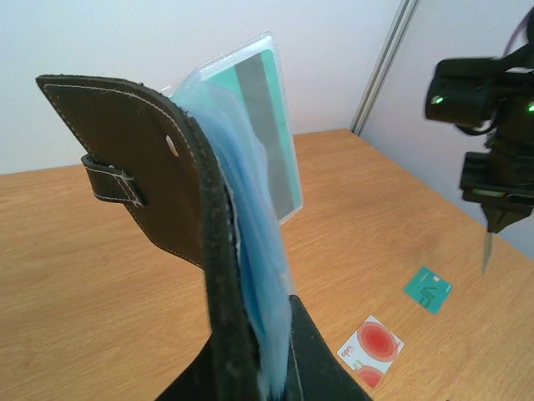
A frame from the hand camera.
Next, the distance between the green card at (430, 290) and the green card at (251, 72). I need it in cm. roughly 50.3 cm
